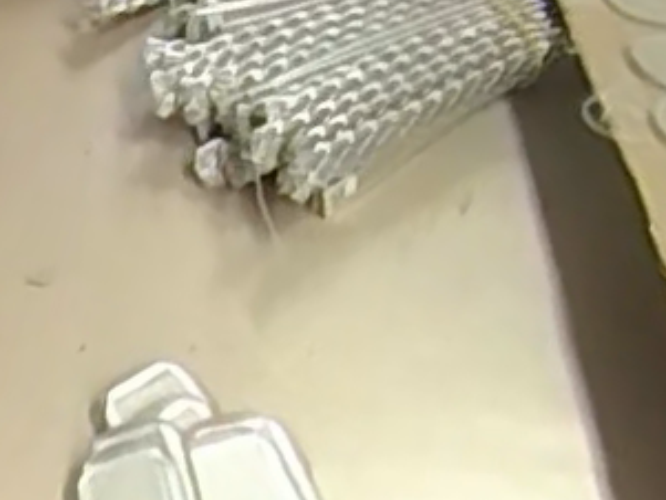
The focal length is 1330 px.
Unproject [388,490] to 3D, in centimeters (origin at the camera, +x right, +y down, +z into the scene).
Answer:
(1.3, 6.3, 37.1)

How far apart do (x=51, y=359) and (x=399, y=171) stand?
13.0 cm

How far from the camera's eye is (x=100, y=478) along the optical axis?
33.8cm

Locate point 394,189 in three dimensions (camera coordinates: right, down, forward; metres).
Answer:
(0.019, -0.019, 0.429)

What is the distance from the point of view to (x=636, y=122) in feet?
1.34

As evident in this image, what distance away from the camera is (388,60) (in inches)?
16.77

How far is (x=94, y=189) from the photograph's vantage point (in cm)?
41.4

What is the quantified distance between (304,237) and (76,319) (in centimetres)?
7.7

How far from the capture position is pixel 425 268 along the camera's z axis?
16.40 inches

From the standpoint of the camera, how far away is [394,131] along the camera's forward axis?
41.9 cm

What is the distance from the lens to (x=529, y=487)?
1.234 ft

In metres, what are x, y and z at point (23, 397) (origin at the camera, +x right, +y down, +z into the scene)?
(-0.084, 0.041, 0.359)

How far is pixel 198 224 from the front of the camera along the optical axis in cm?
41.1

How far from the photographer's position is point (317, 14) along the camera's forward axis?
0.43 meters
